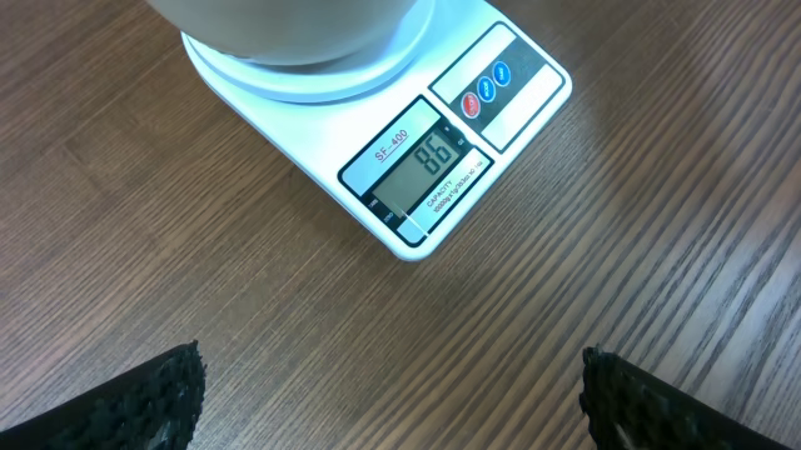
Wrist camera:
Give the vertical distance between the gripper's pointing direction and the scale at (404, 120) in the hand-mounted camera view. Give it in millimetres.
Answer: up 27 mm
How far apart are the jaw tips and the display at (429, 160), in millimetres?
Answer: 139 mm
What's the left-right separation from the fingertips to the scale at (404, 120), in millimetres?
Answer: right 2 mm
